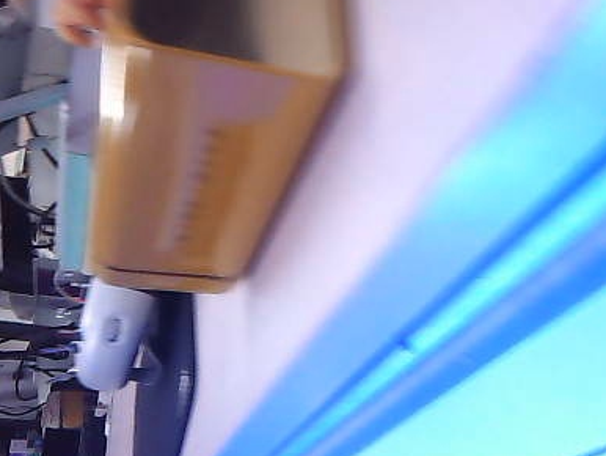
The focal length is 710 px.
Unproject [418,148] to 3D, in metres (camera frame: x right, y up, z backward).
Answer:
(0.024, 0.016, -0.147)

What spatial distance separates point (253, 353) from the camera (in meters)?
0.271

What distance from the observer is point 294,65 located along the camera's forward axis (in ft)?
0.616

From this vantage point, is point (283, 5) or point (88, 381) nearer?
point (283, 5)

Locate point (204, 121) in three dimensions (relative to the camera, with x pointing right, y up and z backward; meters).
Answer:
(-0.026, 0.029, -0.197)

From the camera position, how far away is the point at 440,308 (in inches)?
7.10

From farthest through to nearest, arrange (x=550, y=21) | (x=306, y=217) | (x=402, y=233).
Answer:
(x=306, y=217) → (x=402, y=233) → (x=550, y=21)

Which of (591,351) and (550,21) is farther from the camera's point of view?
(591,351)

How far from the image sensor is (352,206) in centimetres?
18.1

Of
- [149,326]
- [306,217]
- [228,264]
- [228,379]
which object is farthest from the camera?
[149,326]

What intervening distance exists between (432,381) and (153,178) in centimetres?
10.8

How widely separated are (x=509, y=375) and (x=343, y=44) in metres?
0.116

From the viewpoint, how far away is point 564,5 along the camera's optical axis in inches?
4.07

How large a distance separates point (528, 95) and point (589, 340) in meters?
0.113

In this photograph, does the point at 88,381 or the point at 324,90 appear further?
the point at 88,381

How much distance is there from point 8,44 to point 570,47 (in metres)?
0.826

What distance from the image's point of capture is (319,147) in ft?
0.705

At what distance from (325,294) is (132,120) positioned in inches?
2.74

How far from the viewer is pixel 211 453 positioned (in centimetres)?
33.0

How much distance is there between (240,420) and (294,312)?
0.076 metres

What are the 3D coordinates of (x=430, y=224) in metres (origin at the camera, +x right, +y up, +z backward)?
(0.027, 0.001, -0.147)

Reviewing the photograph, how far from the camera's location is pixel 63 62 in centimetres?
88.0

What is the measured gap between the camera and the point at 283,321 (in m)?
0.233
